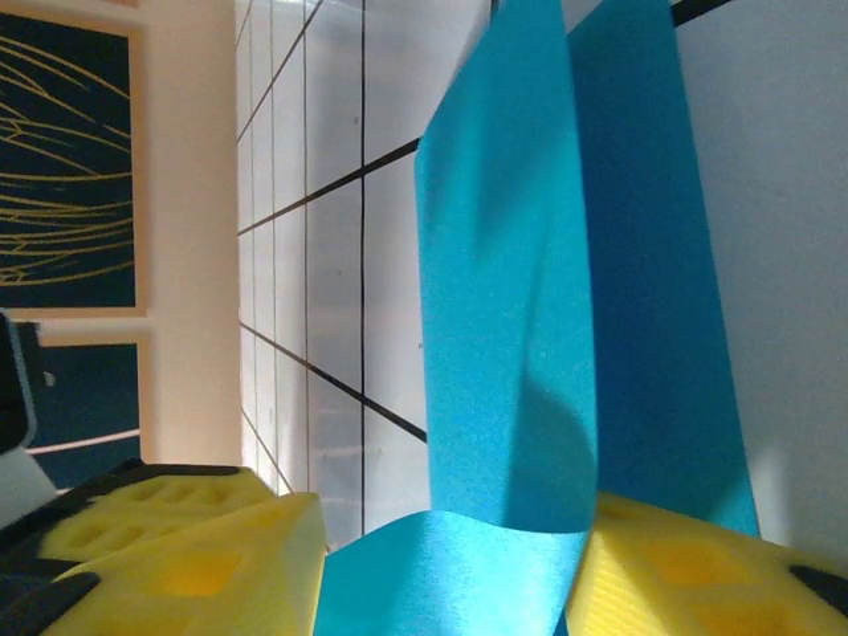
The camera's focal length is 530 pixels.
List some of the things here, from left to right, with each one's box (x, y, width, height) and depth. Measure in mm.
framed picture: [0, 0, 147, 319], 576 mm
framed picture: [28, 337, 122, 153], 598 mm

